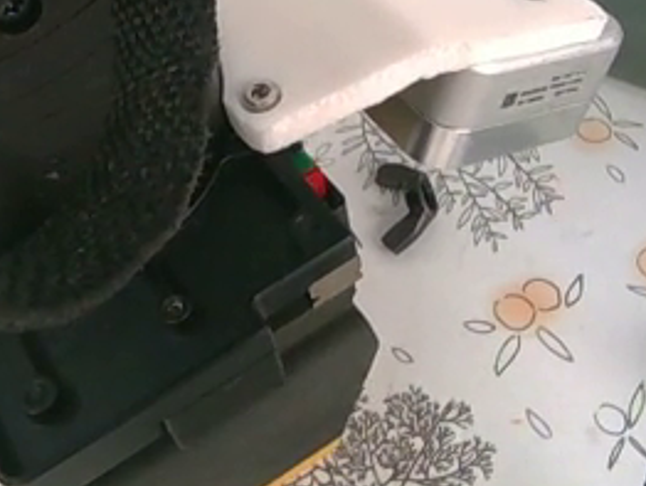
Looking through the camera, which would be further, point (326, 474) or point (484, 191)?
point (484, 191)

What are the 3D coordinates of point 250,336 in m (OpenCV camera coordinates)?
(-0.010, 0.013, 0.137)

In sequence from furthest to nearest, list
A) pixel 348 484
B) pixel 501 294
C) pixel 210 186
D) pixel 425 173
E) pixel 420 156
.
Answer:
pixel 425 173
pixel 501 294
pixel 348 484
pixel 420 156
pixel 210 186

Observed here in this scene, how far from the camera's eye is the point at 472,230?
0.257m

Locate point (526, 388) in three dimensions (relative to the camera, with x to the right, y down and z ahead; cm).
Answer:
(4.5, 3.2, 23.4)

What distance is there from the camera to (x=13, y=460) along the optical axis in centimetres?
13.0

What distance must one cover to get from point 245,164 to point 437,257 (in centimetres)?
11.1

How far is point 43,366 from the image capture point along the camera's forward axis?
0.137 meters

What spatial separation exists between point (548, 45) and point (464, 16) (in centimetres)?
1.6

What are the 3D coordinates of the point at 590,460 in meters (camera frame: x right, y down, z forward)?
(0.056, 0.045, 0.224)

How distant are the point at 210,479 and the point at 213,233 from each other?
0.053 m

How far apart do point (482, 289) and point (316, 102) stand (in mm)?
111

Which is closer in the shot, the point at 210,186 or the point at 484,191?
the point at 210,186

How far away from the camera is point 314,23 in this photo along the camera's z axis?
15.7 centimetres

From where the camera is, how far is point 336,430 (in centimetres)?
19.5

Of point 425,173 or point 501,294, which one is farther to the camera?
point 425,173

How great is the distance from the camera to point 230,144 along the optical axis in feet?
0.498

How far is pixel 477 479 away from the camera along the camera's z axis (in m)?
0.224

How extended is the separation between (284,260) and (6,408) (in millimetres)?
45

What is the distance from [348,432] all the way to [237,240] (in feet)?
0.323

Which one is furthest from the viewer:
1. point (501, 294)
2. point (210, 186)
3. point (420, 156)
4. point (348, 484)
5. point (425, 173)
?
point (425, 173)

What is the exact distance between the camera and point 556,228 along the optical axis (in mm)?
255

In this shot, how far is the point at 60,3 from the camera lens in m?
0.106
